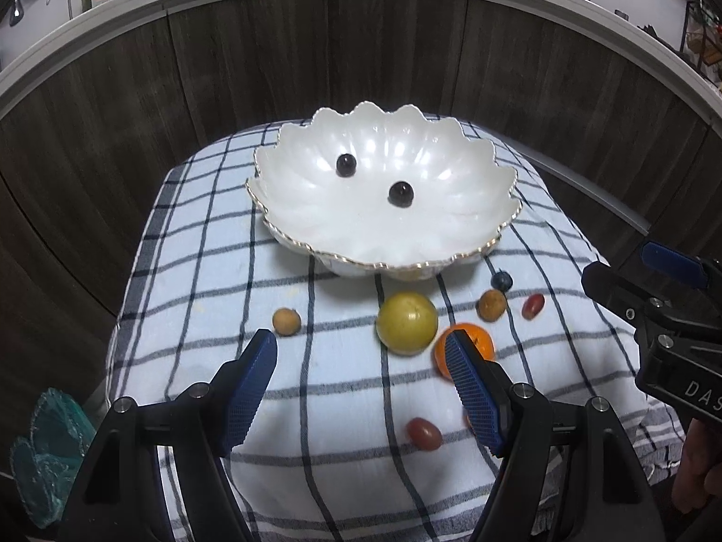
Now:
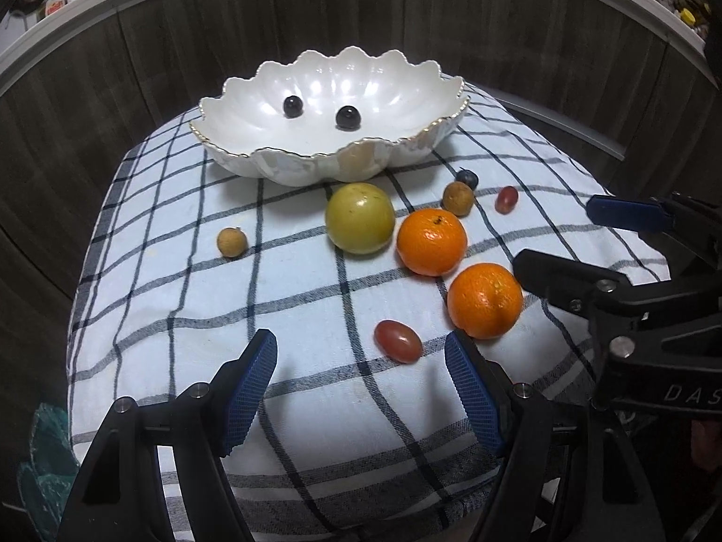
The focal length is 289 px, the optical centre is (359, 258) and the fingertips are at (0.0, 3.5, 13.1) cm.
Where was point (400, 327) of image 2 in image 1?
[427, 424]
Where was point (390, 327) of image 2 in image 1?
[420, 423]
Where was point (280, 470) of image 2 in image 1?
[320, 518]
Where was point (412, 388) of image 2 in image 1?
[428, 466]
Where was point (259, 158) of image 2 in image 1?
[323, 257]
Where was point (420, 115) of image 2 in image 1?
[469, 199]
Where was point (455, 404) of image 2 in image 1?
[460, 479]
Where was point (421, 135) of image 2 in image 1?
[476, 253]
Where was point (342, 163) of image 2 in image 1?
[401, 274]
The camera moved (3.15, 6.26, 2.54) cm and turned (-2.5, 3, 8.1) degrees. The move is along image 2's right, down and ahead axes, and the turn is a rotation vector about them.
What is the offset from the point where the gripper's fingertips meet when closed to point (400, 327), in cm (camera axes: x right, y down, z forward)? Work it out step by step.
Same point in image 1: (427, 424)
Lens distortion: too large to triangulate
Depth by eye ≈ 15.3 cm
Right of the camera = (x - centre x) * depth / focal length = (400 - 359) * 15.3 / 289 = 2.2 cm
Down from the camera = (y - centre y) * depth / focal length = (327 - 258) * 15.3 / 289 = 3.7 cm
From the fingertips = (right, down, depth) - fingertips = (2.2, 3.7, 15.3) - (0.0, 3.5, 13.1) = (2.2, 0.2, 2.2) cm
Would closing now pinch that exact spot? no
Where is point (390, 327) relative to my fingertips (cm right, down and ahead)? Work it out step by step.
Same point in image 1: (420, 423)
Lens distortion: too large to triangulate
Depth by eye ≈ 15.3 cm
Right of the camera = (x - centre x) * depth / focal length = (390 - 359) * 15.3 / 289 = 1.6 cm
Down from the camera = (y - centre y) * depth / focal length = (327 - 258) * 15.3 / 289 = 3.7 cm
From the fingertips = (right, down, depth) - fingertips = (1.6, 3.7, 15.3) - (0.0, 3.5, 13.1) = (1.6, 0.2, 2.2) cm
Would closing now pinch that exact spot? no
